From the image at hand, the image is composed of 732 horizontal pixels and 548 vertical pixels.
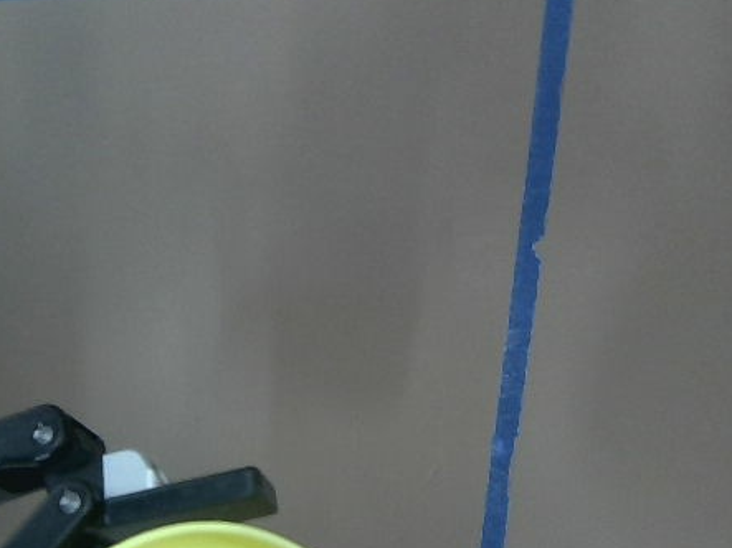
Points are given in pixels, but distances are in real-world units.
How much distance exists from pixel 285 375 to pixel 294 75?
0.136 m

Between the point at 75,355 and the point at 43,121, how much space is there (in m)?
0.129

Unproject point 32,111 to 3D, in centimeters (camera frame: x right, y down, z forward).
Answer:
(-18.2, -8.9, 40.8)

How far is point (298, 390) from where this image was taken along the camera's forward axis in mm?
351

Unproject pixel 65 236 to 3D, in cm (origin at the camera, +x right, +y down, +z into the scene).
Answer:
(-16.4, -2.0, 40.8)

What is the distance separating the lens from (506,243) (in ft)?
0.979

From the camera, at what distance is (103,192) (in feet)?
1.282

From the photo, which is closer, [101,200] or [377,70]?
[377,70]

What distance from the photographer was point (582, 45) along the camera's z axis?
0.915 feet

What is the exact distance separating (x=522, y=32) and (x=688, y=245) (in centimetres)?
9.7

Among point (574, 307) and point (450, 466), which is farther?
point (450, 466)

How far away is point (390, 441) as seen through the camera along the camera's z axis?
33.2 cm

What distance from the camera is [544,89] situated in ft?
0.939

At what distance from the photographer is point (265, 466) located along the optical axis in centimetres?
36.5

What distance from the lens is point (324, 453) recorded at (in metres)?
0.348

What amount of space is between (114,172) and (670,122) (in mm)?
260

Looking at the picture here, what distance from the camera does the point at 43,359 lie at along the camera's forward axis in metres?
0.428

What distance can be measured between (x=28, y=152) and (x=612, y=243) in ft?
1.015

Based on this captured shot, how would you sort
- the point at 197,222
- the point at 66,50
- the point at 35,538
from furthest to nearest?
the point at 66,50 > the point at 197,222 > the point at 35,538

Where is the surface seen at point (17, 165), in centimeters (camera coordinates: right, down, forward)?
(-19.5, -6.1, 41.8)

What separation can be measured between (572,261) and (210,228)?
0.554 ft

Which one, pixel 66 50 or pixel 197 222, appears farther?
pixel 66 50

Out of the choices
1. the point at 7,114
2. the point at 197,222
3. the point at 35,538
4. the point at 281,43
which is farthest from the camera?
the point at 7,114
